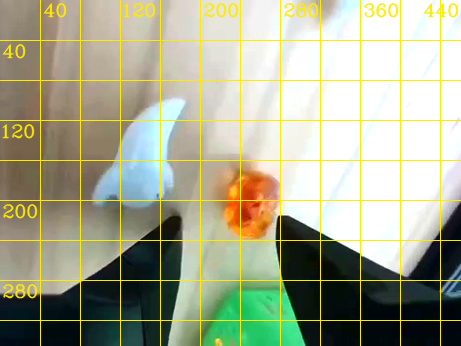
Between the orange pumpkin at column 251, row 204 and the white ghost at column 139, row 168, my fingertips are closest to the orange pumpkin.
